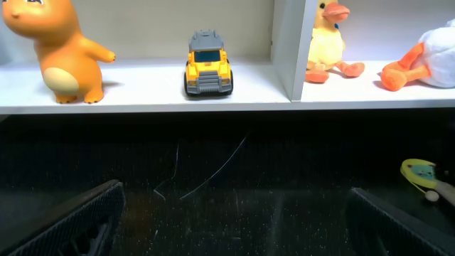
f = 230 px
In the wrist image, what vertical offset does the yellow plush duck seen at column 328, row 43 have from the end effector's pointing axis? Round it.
4 cm up

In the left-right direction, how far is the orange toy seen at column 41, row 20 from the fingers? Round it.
21 cm to the left

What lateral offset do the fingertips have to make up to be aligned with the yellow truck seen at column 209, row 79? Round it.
3 cm to the left

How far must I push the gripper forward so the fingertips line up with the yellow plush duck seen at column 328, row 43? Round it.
~29 cm

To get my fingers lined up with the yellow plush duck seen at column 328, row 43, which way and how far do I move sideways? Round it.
13 cm to the right

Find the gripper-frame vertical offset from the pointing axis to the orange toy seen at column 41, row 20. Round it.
7 cm up

